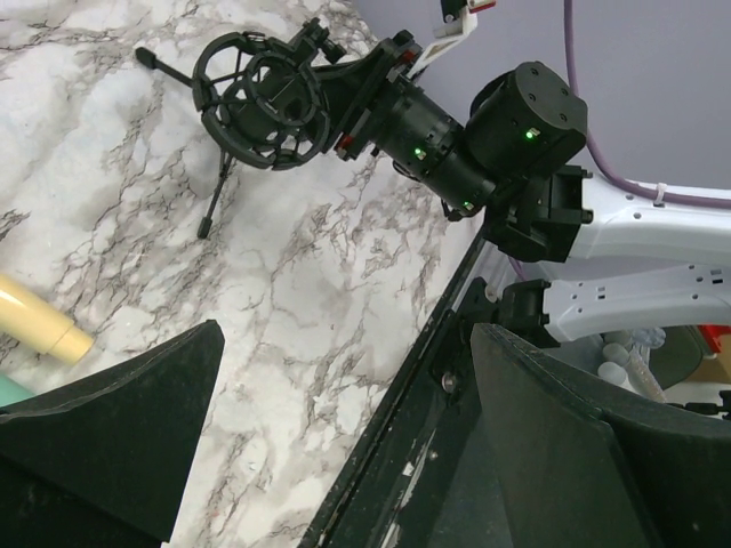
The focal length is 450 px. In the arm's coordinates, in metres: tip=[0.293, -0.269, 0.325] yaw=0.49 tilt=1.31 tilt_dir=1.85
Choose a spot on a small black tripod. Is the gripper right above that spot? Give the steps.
Small black tripod: pixel (145, 56)
Spot straight below the gripper: (138, 404)
Error right in the image ≈ -0.054 m
Error up in the image ≈ 0.334 m
Image right, in the arm's axes = (cos(yaw), sin(yaw)) = (cos(0.49), sin(0.49)) = (0.882, 0.471)
Image up, in the arm's axes = (-sin(yaw), cos(yaw)) = (-0.471, 0.882)
Move = error right × image right + error up × image up = -0.054 × (0.882, 0.471) + 0.334 × (-0.471, 0.882) = (-0.205, 0.269) m
New position = tip + move = (0.293, -0.269) + (-0.205, 0.269) = (0.088, 0.000) m
Distance to move = √((-0.205)² + 0.269²) = 0.338 m
Lined up (within 0.02 m)? 0.338 ≥ 0.02, so no
